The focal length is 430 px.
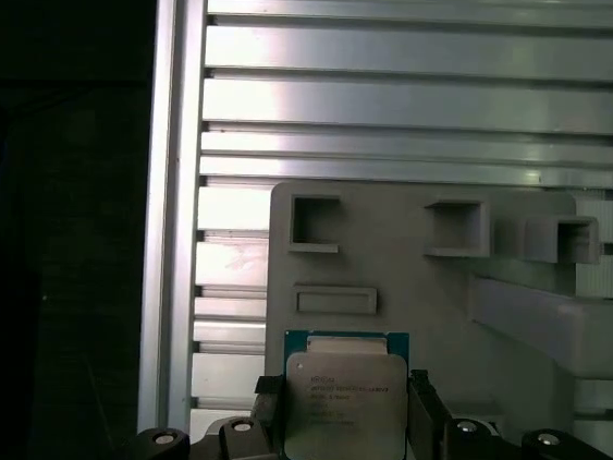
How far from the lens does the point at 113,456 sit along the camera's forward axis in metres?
0.098

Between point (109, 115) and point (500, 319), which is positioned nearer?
point (500, 319)

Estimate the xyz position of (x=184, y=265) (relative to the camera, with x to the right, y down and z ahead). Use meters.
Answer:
(-0.088, 0.026, 0.316)

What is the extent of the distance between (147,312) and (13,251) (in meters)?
1.100

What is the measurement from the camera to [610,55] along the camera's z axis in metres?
0.309

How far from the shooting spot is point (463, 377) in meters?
0.300

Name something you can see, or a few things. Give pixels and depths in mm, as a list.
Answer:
- grey fixture (430, 297): 302 mm

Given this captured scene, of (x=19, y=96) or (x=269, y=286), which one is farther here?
(x=19, y=96)

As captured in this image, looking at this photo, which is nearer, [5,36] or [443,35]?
[443,35]

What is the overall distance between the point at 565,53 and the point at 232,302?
30.6 cm

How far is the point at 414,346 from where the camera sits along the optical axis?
0.302 meters

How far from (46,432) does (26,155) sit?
0.744 metres

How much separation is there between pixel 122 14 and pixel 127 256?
2.173 feet

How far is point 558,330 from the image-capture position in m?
0.175

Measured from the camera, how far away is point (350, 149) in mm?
315

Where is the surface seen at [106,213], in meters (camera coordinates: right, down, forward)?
(-0.540, -0.046, 1.177)

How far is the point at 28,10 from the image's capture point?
1193mm

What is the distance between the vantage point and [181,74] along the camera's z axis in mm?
320
